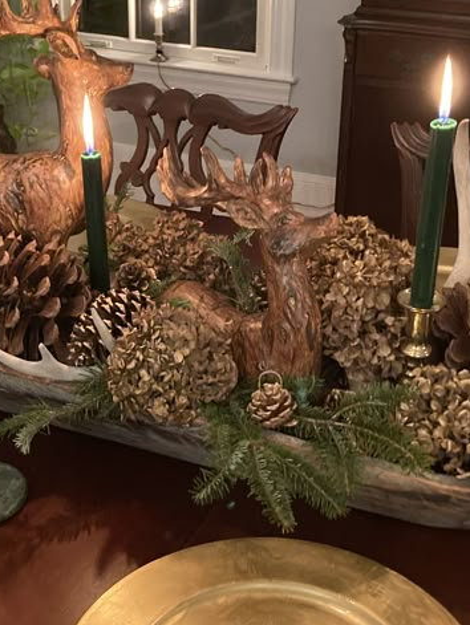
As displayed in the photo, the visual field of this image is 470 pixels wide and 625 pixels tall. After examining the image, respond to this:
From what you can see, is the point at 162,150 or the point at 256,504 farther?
the point at 162,150

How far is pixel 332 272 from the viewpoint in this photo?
1018 millimetres

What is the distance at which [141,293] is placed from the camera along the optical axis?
1.02m

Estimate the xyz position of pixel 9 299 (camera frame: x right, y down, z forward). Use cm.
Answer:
(-23, -1, 101)

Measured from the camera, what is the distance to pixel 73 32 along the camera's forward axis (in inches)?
43.7

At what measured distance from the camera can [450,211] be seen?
2835 millimetres

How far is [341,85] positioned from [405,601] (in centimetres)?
245

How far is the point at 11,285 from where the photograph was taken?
3.32ft

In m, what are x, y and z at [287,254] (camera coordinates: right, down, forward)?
(0.05, -0.05, 0.92)

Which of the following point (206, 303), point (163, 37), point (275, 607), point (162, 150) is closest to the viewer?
point (275, 607)

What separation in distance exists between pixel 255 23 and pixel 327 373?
8.25ft

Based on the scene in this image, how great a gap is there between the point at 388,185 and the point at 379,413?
6.88ft

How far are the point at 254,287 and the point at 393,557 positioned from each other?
1.08ft

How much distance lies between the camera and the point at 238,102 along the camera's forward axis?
3.40 metres

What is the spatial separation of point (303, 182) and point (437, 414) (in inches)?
102

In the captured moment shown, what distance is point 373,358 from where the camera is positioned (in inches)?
37.9

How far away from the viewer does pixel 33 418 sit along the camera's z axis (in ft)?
3.04

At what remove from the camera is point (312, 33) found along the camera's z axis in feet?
10.5

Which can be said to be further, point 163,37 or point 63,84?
point 163,37

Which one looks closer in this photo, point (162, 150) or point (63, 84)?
point (63, 84)

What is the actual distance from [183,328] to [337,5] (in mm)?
2439

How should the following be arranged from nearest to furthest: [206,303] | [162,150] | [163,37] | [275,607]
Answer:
[275,607], [206,303], [162,150], [163,37]

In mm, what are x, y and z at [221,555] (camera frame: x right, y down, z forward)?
(-13, 211, 875)
